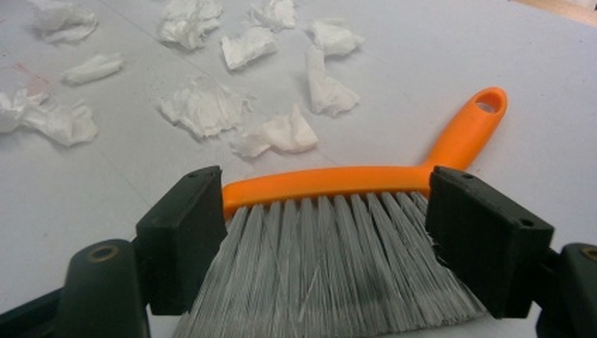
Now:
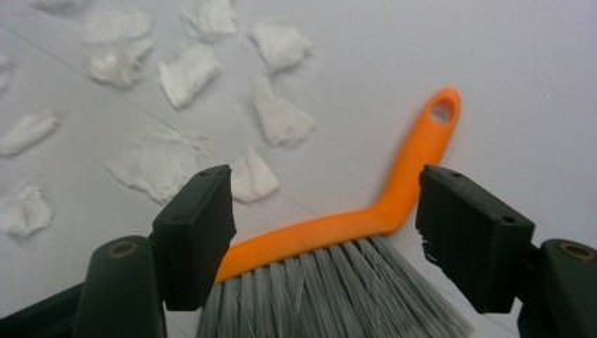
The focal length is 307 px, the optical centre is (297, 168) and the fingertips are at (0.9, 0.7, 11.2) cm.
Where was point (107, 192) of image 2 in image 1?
[152, 124]
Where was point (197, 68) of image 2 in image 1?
[256, 43]
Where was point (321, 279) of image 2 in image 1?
[354, 223]
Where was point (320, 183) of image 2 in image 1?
[359, 149]
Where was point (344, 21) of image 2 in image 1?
[394, 31]
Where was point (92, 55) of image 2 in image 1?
[166, 22]
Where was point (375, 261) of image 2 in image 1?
[414, 215]
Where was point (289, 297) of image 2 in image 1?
[318, 233]
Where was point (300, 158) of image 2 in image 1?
[341, 126]
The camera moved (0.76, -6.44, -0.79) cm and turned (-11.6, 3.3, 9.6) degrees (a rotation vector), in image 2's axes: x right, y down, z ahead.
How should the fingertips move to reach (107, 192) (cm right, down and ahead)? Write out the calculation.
In image 1: (152, 124)
Lens distortion: small
With the camera's turn undone = (152, 124) rotated by (11.6, -3.3, -9.6) degrees = (112, 85)
Parallax in y = 85 - 192 = -107 px
Pixels from centre = 85 - 168 = -83 px
Depth = (focal length * move down - pixels from centre * move ahead) / parallax = (307 * (-6.44) - (-83) * (-0.79)) / (-107) = (-1977.08 - 65.57) / (-107) = -2042.65 / (-107) = 19.1 cm
Right of the camera = (x - centre x) * depth / focal length = (107 - 297) * 19.1 / 307 = -11.8 cm
Down from the camera = (y - centre y) * depth / focal length = (192 - 168) * 19.1 / 307 = 1.5 cm
Offset = (right, down, depth) - fingertips = (-11.8, 1.5, 19.1) - (0.9, 0.7, 11.2) = (-12.7, 0.8, 7.9) cm
Is that point where the fingertips would close? no
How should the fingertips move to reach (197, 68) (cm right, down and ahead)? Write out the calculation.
In image 1: (256, 43)
Lens distortion: small
With the camera's turn undone = (256, 43) rotated by (11.6, -3.3, -9.6) degrees = (204, -27)
Parallax in y = -27 - 68 = -95 px
Pixels from centre = -27 - 168 = -195 px
Depth = (focal length * move down - pixels from centre * move ahead) / parallax = (307 * (-6.44) - (-195) * (-0.79)) / (-95) = (-1977.08 - 154.05) / (-95) = -2131.13 / (-95) = 22.4 cm
Right of the camera = (x - centre x) * depth / focal length = (197 - 297) * 22.4 / 307 = -7.3 cm
Down from the camera = (y - centre y) * depth / focal length = (68 - 168) * 22.4 / 307 = -7.3 cm
Offset = (right, down, depth) - fingertips = (-7.3, -7.3, 22.4) - (0.9, 0.7, 11.2) = (-8.2, -8.0, 11.2) cm
Is that point where the fingertips would close? no
